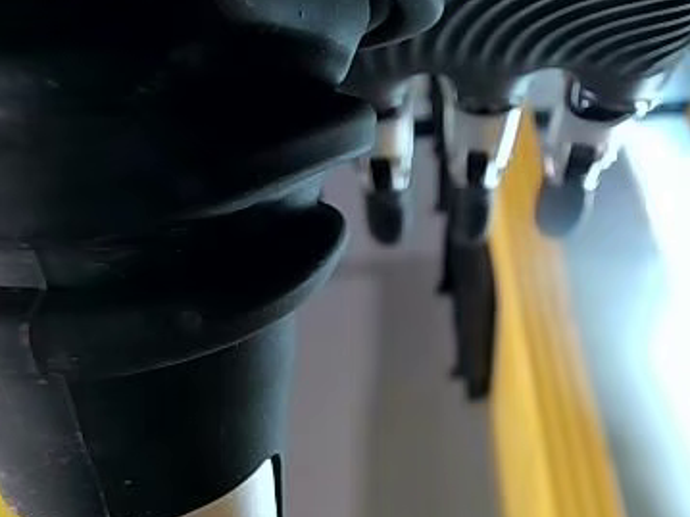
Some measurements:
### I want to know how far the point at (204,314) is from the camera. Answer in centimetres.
The camera is 6.4 centimetres from the point at (204,314).

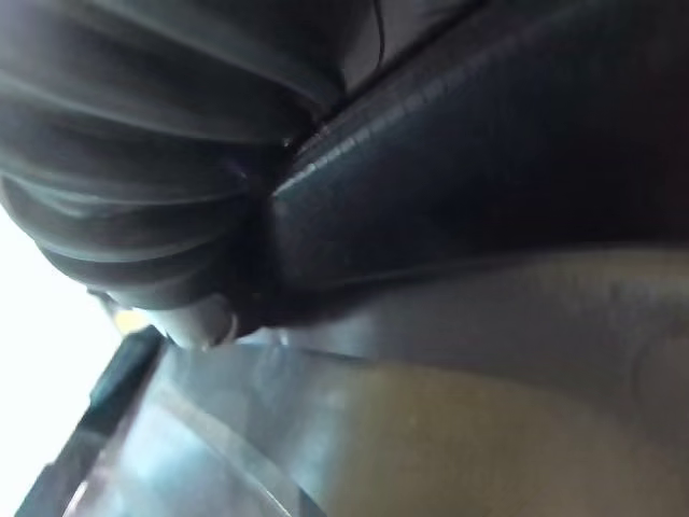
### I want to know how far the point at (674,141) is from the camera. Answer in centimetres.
The camera is 3.8 centimetres from the point at (674,141).

